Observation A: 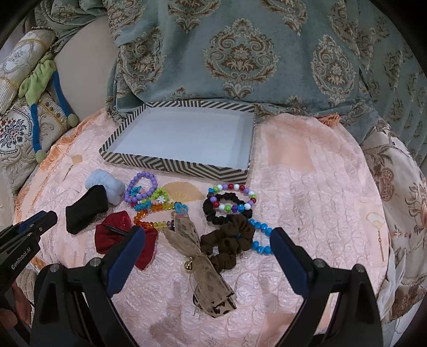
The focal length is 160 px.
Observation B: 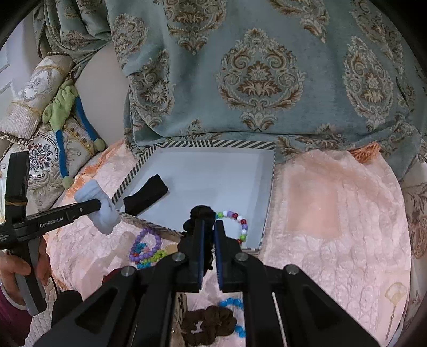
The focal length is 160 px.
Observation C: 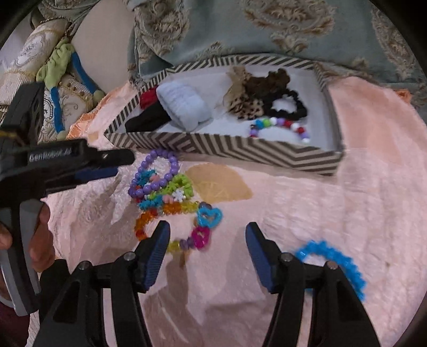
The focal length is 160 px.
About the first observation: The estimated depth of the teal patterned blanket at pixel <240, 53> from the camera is 13.5 inches.
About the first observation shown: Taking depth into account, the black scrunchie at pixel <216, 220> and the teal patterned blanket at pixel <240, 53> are 17.1 inches apart.
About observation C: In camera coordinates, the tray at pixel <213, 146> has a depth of 6.3 inches.
